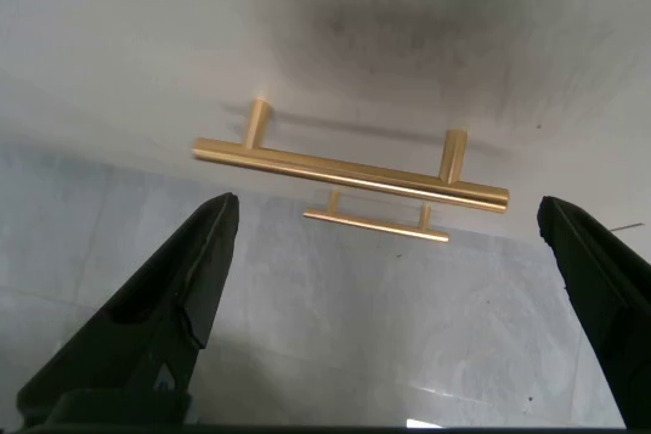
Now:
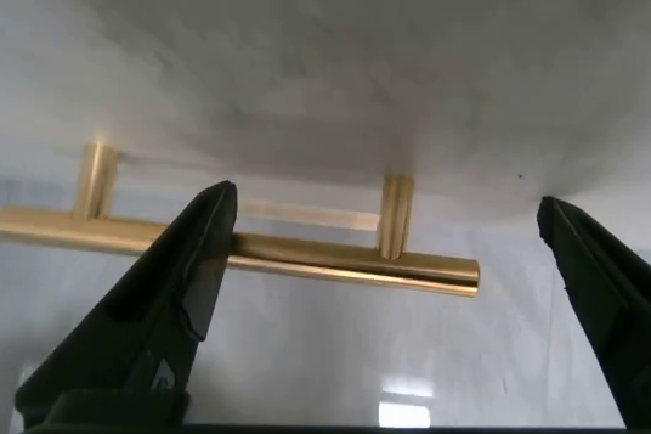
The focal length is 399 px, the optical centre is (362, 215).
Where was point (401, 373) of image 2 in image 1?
[432, 380]
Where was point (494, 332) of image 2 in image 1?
[523, 347]
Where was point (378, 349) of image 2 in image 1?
[413, 353]
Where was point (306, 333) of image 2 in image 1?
[349, 333]
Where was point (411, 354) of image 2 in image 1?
[443, 360]
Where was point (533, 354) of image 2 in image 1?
[560, 371]
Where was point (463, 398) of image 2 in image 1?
[490, 406]
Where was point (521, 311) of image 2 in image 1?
[550, 330]
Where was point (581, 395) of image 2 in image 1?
[606, 416]
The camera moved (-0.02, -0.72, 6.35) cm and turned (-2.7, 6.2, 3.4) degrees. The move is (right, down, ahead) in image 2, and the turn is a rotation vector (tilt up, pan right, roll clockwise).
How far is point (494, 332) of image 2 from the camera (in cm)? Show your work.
Match in image 1: (523, 347)
Lens distortion: small
With the camera's turn undone = (523, 347) rotated by (2.7, -6.2, -3.4) degrees = (479, 314)
Disparity in y = 314 - 332 = -18 px
Pixels from centre = 314 - 215 = 99 px
Depth = (focal length × move down - pixels from centre × move ahead) / disparity = (399 × (-0.72) - 99 × 6.35) / (-18) = (-287.28 - 628.65) / (-18) = -915.93 / (-18) = 50.9 cm
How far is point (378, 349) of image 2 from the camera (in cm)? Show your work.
Match in image 1: (413, 353)
Lens distortion: small
With the camera's turn undone = (413, 353) rotated by (2.7, -6.2, -3.4) degrees = (376, 329)
Disparity in y = 329 - 349 = -20 px
Pixels from centre = 329 - 215 = 114 px
Depth = (focal length × move down - pixels from centre × move ahead) / disparity = (399 × (-0.72) - 114 × 6.35) / (-20) = (-287.28 - 723.9) / (-20) = -1011.18 / (-20) = 50.6 cm
